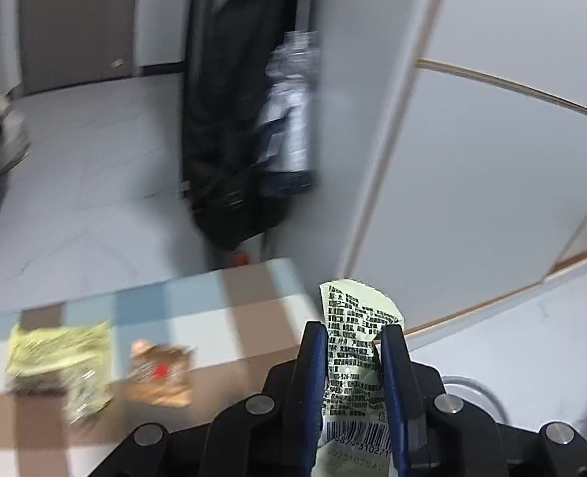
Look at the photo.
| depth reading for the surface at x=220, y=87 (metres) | 0.447 |
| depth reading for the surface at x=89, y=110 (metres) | 1.657 |
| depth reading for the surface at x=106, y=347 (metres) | 0.315 |
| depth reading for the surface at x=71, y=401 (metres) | 0.269 |
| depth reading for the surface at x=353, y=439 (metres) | 0.098 |
